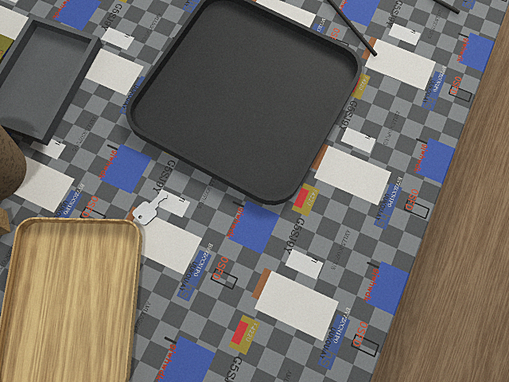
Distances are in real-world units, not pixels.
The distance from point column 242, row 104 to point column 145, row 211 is 0.163 meters.
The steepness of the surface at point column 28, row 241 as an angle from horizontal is 0 deg.
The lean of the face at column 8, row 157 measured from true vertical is 3 deg.
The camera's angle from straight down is 18 deg.
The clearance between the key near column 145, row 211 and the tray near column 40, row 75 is 0.127 meters.
